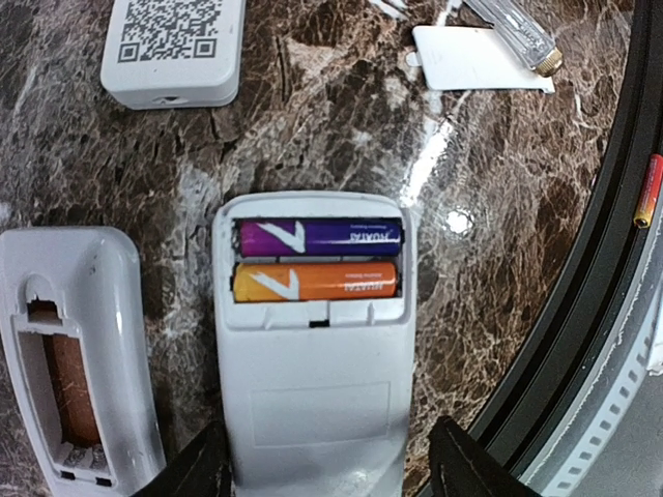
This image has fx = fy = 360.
In the picture, if the orange battery at x=342, y=280 slid a little to the left, would the sideways gap between the orange battery at x=342, y=280 and the white remote control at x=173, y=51 widen?

No

Using pixel coordinates with the origin at the top-left corner, does the orange battery at x=342, y=280 have a larger x value than the white remote control?

Yes

